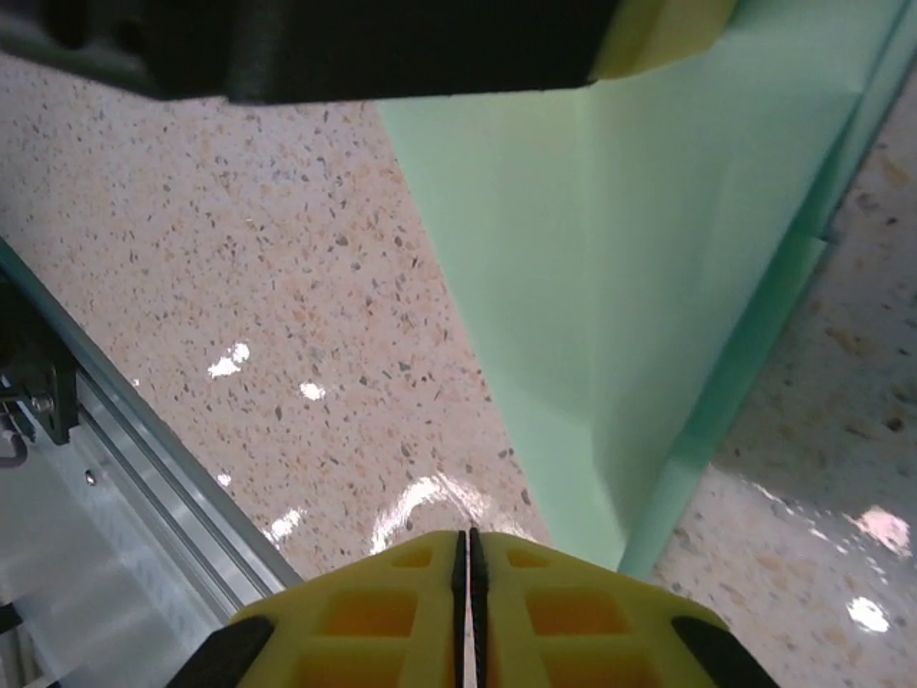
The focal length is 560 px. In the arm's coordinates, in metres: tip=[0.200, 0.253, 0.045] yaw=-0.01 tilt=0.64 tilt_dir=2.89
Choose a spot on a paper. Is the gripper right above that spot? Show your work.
Paper: pixel (606, 221)
Spot straight below the gripper: (577, 458)
Error right in the picture: about 0.004 m
Error up in the picture: about 0.052 m
Picture right, in the arm's axes = (cos(yaw), sin(yaw)) = (cos(-0.01), sin(-0.01)) = (1.000, -0.010)
Picture up, in the arm's axes = (-sin(yaw), cos(yaw)) = (0.010, 1.000)
Move = error right * picture right + error up * picture up = 0.004 * (1.000, -0.010) + 0.052 * (0.010, 1.000) = (0.005, 0.052) m
Target = tip + move = (0.200, 0.253) + (0.005, 0.052) = (0.205, 0.305) m
Length of the move = sqrt(0.005^2 + 0.052^2) = 0.052 m
Lined up (within 0.02 m)? 0.052 >= 0.02, so no
